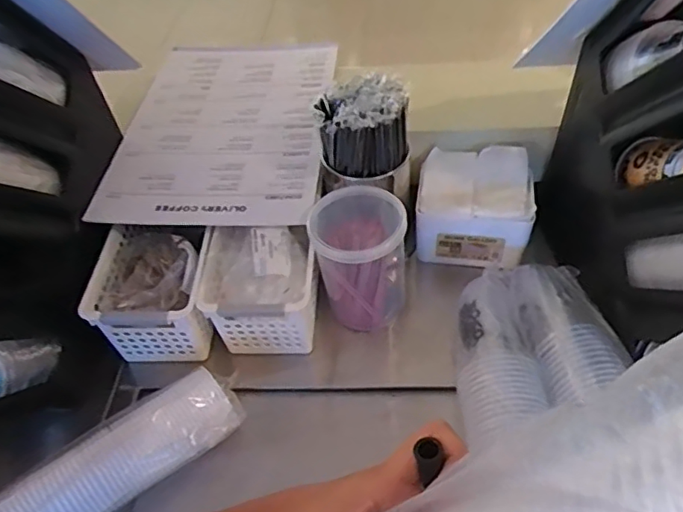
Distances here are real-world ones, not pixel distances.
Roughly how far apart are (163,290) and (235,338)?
104 millimetres

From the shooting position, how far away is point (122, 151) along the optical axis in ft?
2.60

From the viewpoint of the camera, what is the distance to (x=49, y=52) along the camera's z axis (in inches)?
31.37

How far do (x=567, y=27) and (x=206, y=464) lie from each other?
2.139ft

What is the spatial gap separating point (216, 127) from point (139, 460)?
18.33 inches

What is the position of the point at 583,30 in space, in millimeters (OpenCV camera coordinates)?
(281, -261, 656)

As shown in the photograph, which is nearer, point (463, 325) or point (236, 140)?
point (463, 325)

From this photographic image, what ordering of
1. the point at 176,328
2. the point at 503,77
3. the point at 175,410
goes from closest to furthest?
the point at 175,410
the point at 176,328
the point at 503,77

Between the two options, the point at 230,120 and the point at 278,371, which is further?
the point at 230,120

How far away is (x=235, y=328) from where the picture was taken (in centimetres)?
70.1

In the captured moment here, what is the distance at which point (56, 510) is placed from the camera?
55.5 centimetres

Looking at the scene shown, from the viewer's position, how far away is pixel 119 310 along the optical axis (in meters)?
0.68

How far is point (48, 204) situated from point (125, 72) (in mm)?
247

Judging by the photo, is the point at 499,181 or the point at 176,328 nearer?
the point at 176,328

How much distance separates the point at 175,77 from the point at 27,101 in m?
0.28

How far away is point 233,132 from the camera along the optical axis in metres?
0.82

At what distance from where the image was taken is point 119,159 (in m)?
0.77

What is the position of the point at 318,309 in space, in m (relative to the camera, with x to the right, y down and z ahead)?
(-0.032, 0.074, 0.800)

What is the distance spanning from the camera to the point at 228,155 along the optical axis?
794mm

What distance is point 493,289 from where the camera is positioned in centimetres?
71.4

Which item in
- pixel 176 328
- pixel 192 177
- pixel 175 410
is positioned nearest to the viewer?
pixel 175 410

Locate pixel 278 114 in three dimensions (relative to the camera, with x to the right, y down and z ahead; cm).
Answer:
(-9.1, -20.6, 83.9)

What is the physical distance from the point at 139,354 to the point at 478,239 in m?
0.47
